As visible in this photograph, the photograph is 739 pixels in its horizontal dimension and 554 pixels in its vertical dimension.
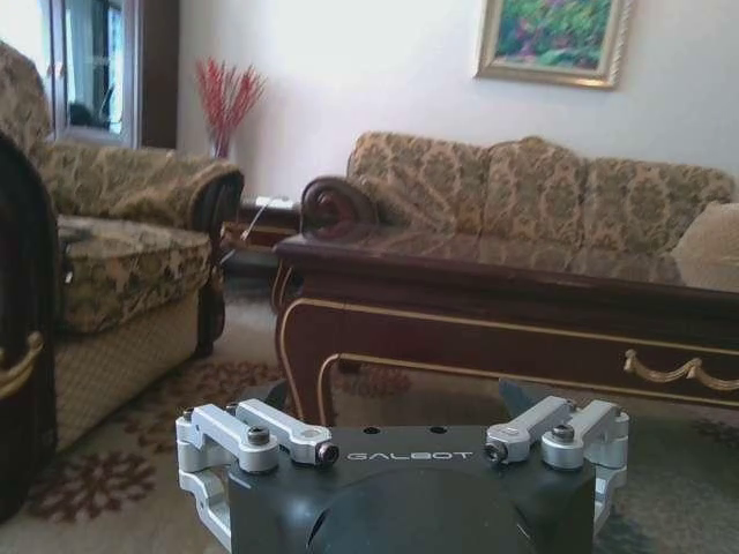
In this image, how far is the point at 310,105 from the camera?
8.708 ft

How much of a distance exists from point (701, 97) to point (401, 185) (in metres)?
1.881

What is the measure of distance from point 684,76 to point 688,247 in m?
1.030

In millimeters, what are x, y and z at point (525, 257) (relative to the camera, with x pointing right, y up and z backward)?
(313, 50, -924)

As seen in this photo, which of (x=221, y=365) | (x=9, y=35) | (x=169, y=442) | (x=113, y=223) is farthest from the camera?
(x=9, y=35)

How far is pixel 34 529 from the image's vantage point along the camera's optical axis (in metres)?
0.735

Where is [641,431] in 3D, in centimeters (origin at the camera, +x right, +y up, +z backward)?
(78.6, -43.4, -131.7)

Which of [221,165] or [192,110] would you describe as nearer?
[221,165]

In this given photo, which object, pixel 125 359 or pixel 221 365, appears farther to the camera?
pixel 221 365

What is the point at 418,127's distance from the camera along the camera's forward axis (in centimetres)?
263.6

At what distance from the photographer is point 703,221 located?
7.118 ft

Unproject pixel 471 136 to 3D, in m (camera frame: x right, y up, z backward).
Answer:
(0.575, 0.845, -2.626)

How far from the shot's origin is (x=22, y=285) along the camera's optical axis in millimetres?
705

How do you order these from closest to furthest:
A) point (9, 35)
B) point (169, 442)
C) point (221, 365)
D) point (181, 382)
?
point (169, 442)
point (181, 382)
point (221, 365)
point (9, 35)

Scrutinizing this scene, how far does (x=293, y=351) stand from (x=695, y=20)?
115.31 inches

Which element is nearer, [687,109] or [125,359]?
[125,359]

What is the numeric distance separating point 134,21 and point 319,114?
3.361 ft

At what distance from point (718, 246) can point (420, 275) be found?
77.57 inches

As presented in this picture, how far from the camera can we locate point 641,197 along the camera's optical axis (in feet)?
7.570

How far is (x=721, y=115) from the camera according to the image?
2.504 m

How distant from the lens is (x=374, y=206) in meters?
1.926

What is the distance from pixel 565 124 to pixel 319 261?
92.31 inches

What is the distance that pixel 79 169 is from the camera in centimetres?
136.9
